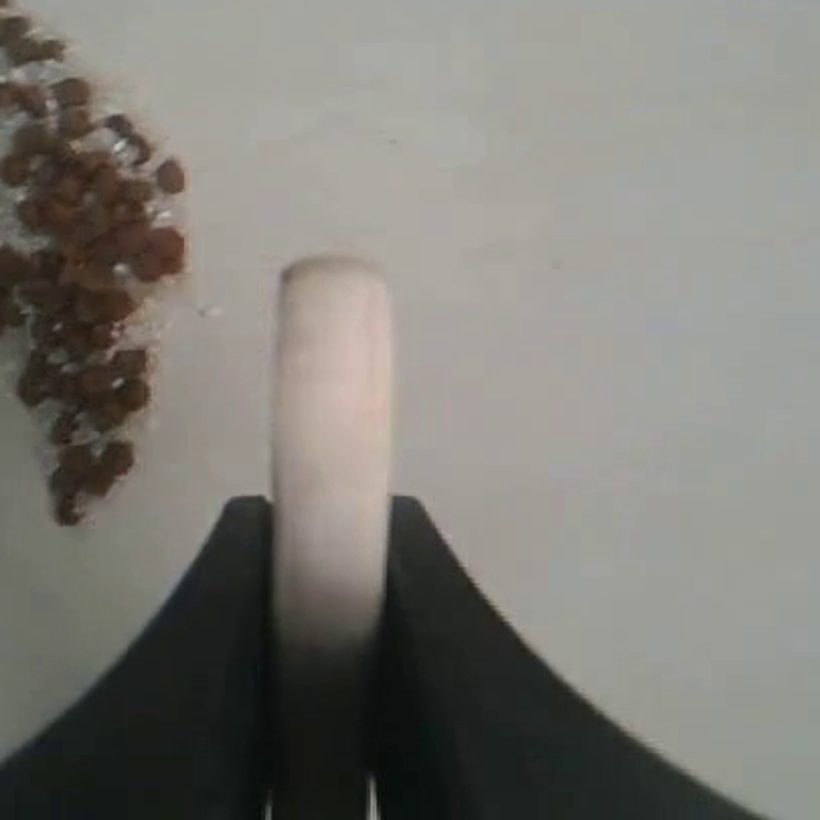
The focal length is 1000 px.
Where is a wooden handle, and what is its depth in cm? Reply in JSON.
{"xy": [335, 393], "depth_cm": 8.8}
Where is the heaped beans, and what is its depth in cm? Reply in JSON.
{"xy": [69, 231], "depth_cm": 24.4}
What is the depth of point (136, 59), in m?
0.247
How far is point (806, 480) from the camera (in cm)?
18.2
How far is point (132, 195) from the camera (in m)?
0.242
